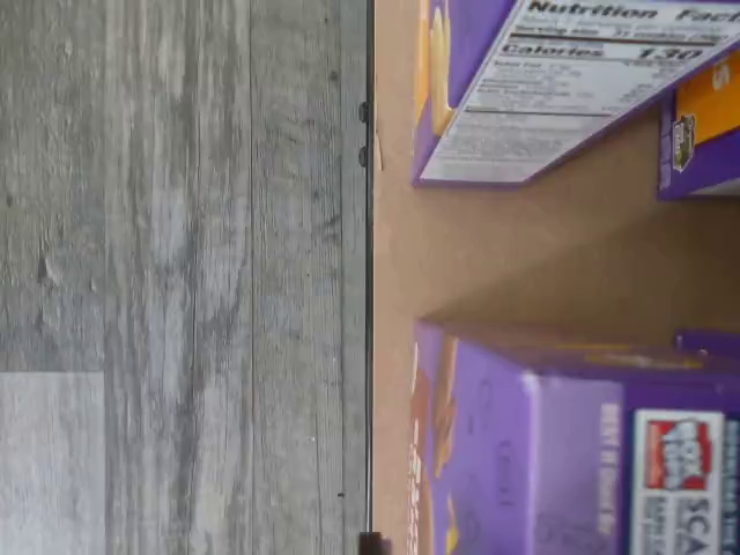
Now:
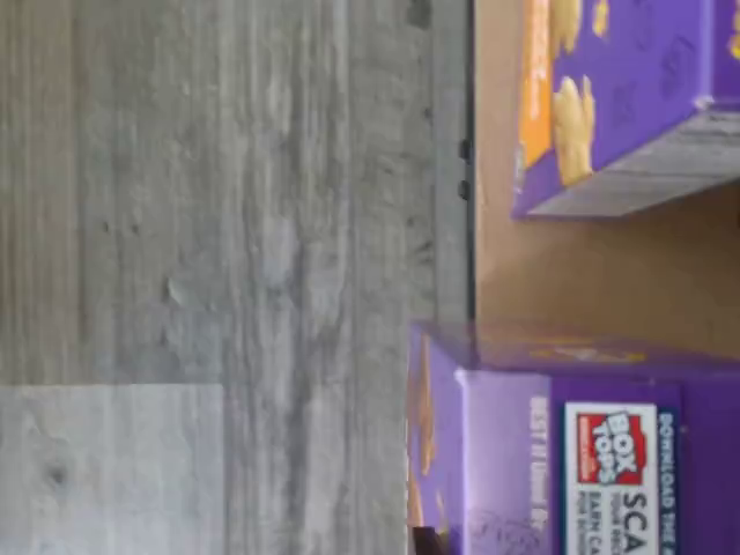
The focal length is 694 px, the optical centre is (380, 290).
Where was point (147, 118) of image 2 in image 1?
[24, 77]
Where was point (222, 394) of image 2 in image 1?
[104, 383]
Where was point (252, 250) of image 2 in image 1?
[140, 224]
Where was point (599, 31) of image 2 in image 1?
out of view
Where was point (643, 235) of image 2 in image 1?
[552, 206]
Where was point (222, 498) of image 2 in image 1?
[104, 498]
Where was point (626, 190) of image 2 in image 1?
[505, 137]
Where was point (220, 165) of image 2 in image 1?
[104, 130]
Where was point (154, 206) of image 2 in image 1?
[30, 174]
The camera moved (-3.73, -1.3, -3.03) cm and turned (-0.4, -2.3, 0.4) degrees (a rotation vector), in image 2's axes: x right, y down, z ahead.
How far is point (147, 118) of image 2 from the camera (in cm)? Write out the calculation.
Match in image 1: (24, 77)
Lens distortion: small
With the camera's turn undone = (24, 77) rotated by (0.4, 2.3, -0.4) degrees = (56, 78)
Disparity in x = 56 - 147 = -91 px
Pixels from centre = 56 - 380 = -324 px
Depth = (focal length × move right - pixels from centre × move ahead) / disparity = (694 × (-3.73) - (-324) × (-3.03)) / (-91) = (-2588.62 - 981.72) / (-91) = -3570.34 / (-91) = 39.2 cm
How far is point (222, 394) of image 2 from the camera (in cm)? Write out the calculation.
Match in image 1: (104, 383)
Lens distortion: small
With the camera's turn undone = (104, 383) rotated by (0.4, 2.3, -0.4) degrees = (137, 379)
Disparity in x = 137 - 222 = -85 px
Pixels from centre = 137 - 380 = -243 px
Depth = (focal length × move right - pixels from centre × move ahead) / disparity = (694 × (-3.73) - (-243) × (-3.03)) / (-85) = (-2588.62 - 736.29) / (-85) = -3324.91 / (-85) = 39.1 cm
